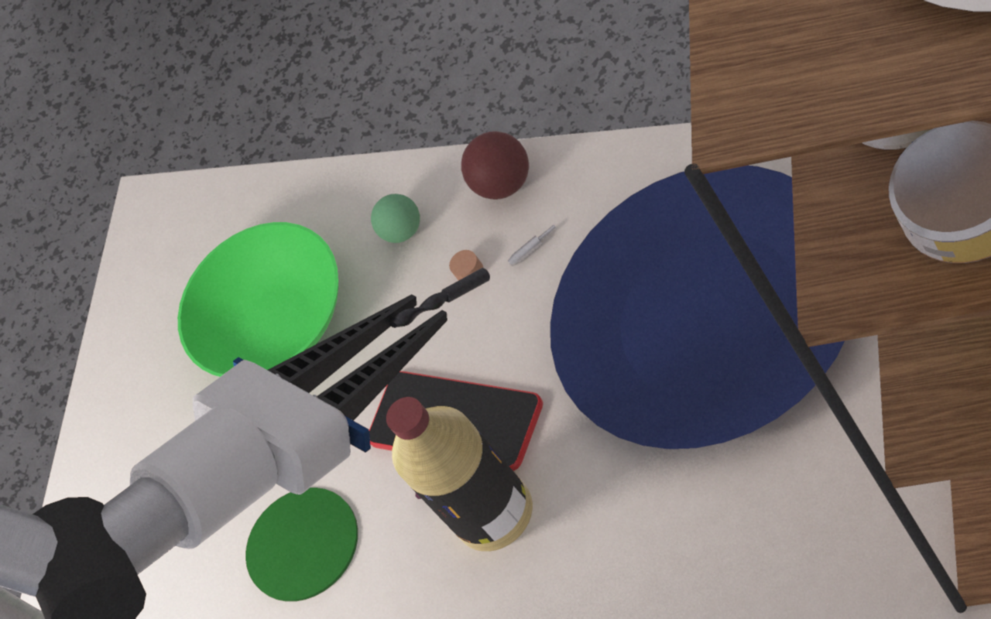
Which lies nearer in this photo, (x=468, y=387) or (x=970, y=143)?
(x=970, y=143)

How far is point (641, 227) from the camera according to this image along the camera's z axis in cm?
223.6

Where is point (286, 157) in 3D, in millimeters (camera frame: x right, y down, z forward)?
(-272, -197, 3482)

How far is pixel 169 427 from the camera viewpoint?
2.34 m

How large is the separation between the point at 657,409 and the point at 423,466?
21.4 cm

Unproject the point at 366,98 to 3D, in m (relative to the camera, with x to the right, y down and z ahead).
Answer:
(-0.167, -0.273, 3.478)

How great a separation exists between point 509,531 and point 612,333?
0.19 metres

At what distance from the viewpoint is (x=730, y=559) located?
2.07 metres

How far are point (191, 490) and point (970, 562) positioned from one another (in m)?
0.63

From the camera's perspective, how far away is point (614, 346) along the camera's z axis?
219.8 cm

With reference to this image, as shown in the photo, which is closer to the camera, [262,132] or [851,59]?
[851,59]

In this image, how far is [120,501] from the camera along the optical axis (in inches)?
65.55

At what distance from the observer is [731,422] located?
2.11 m

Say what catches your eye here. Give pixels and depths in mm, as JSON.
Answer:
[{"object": "bowl", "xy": [258, 298], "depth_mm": 2369}, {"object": "ball", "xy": [395, 218], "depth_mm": 2310}]

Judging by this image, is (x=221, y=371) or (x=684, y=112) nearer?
(x=221, y=371)

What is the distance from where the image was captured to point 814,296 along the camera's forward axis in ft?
5.43

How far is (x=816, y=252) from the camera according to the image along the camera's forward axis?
167.1cm

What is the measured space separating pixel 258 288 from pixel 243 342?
0.05 metres
